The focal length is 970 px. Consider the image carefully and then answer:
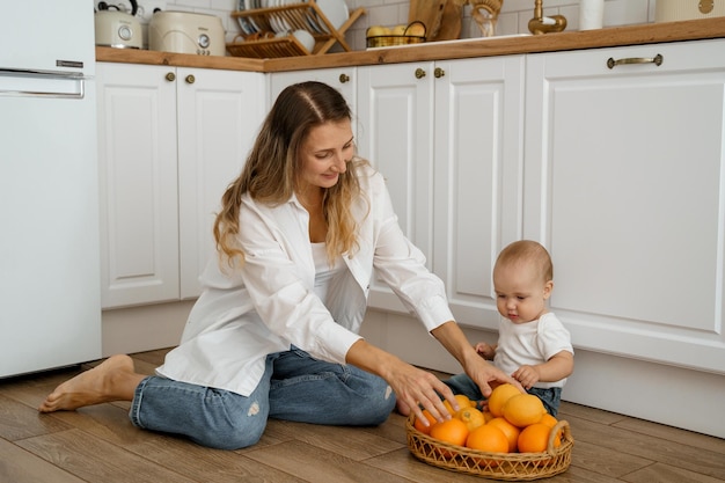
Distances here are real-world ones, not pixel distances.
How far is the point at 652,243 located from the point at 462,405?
660 millimetres

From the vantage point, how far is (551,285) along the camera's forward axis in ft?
8.39

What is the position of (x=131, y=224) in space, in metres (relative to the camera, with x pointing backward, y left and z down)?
(-3.23, 0.77, -0.06)

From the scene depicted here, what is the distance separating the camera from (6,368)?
2828 mm

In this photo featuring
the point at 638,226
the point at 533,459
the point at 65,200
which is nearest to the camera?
the point at 533,459

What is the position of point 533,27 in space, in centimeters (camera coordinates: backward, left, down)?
(-304, -54, -68)

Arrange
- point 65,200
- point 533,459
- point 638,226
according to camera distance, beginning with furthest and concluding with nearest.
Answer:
point 65,200 → point 638,226 → point 533,459

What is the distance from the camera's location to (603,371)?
2.63 m

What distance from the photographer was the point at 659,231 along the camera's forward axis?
7.95ft

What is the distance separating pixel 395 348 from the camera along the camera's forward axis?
10.5 ft

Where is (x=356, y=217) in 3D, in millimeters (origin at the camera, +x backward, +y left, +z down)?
(-2426, 16, -61)

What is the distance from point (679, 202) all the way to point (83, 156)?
67.9 inches

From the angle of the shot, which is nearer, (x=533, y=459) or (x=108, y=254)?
(x=533, y=459)

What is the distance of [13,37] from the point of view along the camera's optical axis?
2734 mm

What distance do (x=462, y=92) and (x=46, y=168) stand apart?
125 cm

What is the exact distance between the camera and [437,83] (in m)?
2.93

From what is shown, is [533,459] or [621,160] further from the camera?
[621,160]

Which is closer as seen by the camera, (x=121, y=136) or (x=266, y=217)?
(x=266, y=217)

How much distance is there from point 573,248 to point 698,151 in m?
0.44

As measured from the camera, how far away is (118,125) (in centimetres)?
318

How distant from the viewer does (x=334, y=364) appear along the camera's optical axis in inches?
100

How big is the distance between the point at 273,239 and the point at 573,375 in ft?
3.21

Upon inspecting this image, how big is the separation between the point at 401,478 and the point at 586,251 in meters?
0.87
